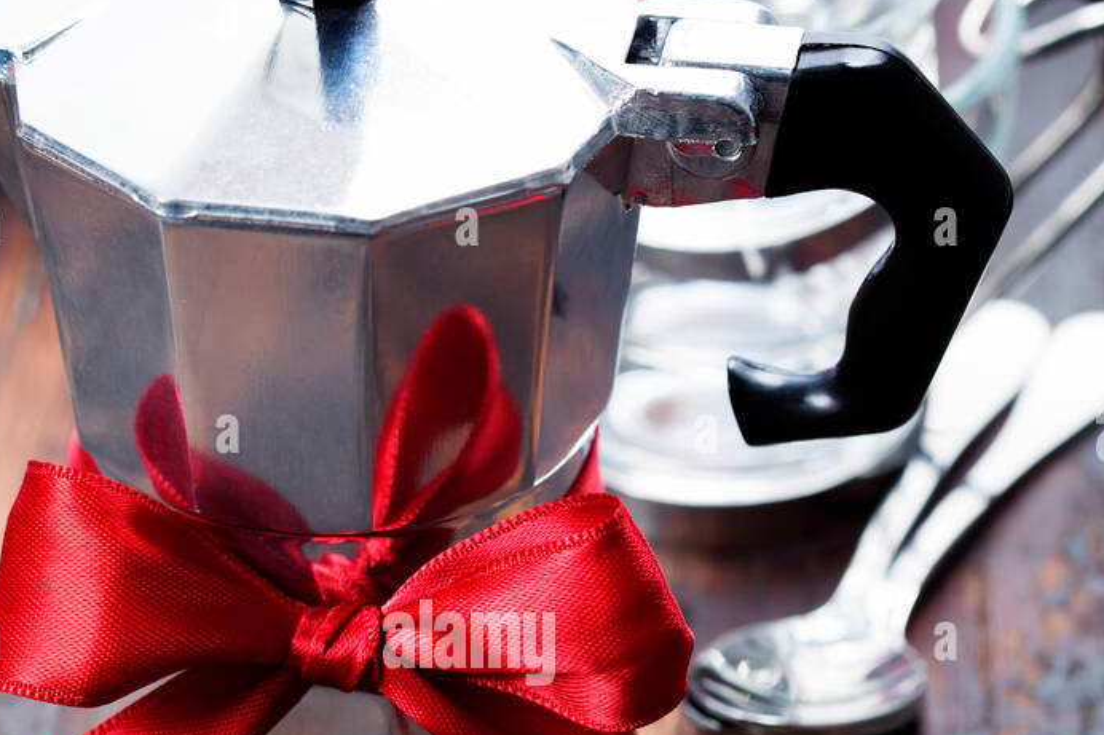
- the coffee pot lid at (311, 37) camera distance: 434 mm
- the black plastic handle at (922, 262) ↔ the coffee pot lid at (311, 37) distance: 90 mm
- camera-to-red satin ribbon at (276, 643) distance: 469 mm
